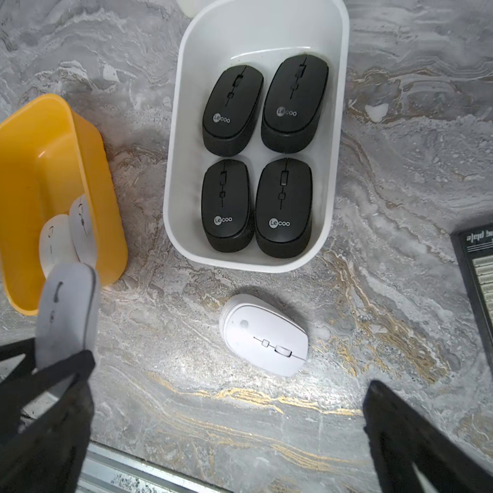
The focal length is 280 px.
Operator: To pick up the black mouse at x=231, y=107, how wide is it across? Use a full sentence.
Robot: From the image, the width of the black mouse at x=231, y=107 is estimated at 5.9cm.
Operator: Longest side of the black mouse at x=231, y=107 — how long? Use a full sentence.
Robot: In real life, the black mouse at x=231, y=107 is about 9.9cm long.
Operator: For the white storage box at x=253, y=33 and the yellow bin at x=45, y=160, whose distance to the camera is larger? Use a full sentence.
Robot: Of the white storage box at x=253, y=33 and the yellow bin at x=45, y=160, the more remote from the camera is the yellow bin.
Operator: How far is the white storage box at x=253, y=33 to the black mouse at x=231, y=107? Use a full sentence.
Robot: A string stretched from the white storage box at x=253, y=33 to the black mouse at x=231, y=107 would measure 8.1cm.
